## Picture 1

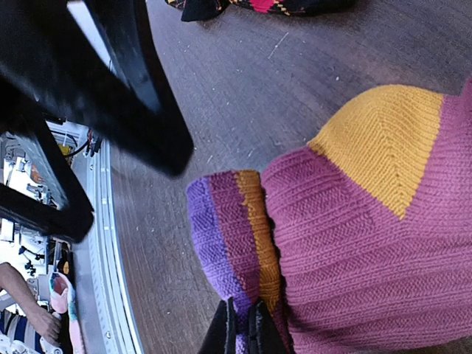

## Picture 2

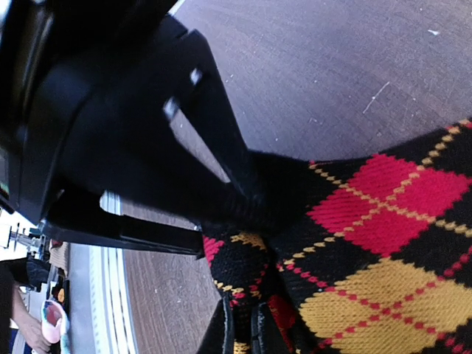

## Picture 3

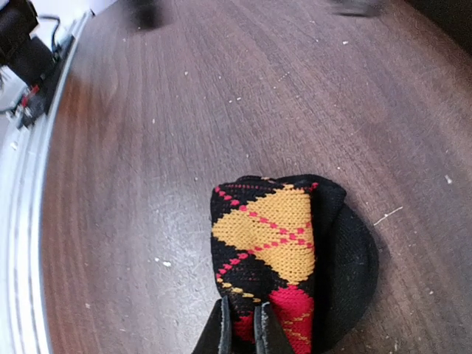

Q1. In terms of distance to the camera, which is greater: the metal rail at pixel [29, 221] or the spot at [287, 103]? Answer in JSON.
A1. {"estimate": "metal rail at pixel [29, 221]"}

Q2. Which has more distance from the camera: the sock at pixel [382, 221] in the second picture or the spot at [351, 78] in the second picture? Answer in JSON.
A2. {"estimate": "spot at [351, 78] in the second picture"}

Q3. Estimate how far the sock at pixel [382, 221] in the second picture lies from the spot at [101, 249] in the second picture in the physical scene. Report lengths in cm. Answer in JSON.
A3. {"estimate_cm": 32.3}

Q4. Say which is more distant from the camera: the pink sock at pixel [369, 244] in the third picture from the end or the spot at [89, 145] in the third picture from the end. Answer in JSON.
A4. {"estimate": "spot at [89, 145] in the third picture from the end"}

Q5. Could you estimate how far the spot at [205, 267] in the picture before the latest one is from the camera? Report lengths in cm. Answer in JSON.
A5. {"estimate_cm": 13.5}

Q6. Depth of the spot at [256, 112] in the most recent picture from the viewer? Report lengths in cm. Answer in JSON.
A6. {"estimate_cm": 15.1}

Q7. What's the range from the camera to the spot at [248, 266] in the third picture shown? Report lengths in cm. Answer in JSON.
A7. {"estimate_cm": 8.2}

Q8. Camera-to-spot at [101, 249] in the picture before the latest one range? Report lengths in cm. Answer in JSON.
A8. {"estimate_cm": 28.5}

